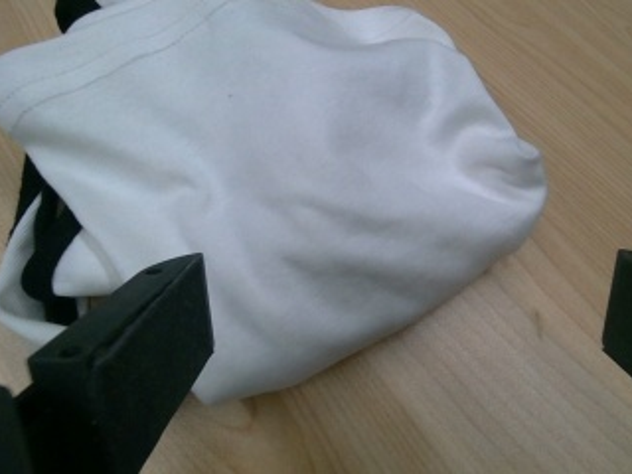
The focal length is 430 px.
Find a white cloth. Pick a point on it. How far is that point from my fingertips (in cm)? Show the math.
Where the fingertips would meet: at (400, 261), depth ≈ 11.2 cm
White cloth: at (275, 135), depth ≈ 13.1 cm
Ahead = object depth - fingertip depth = 13.1 - 11.2 = 1.9 cm
Right of the fingertips ≈ -3.7 cm
Down from the fingertips ≈ -3.8 cm
Total distance = √(ahead² + right² + down²) = √(1.9² + (-3.7)² + (-3.8)²) = 5.6 cm
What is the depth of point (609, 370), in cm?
16.1
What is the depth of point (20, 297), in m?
0.119
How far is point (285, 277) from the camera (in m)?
0.121
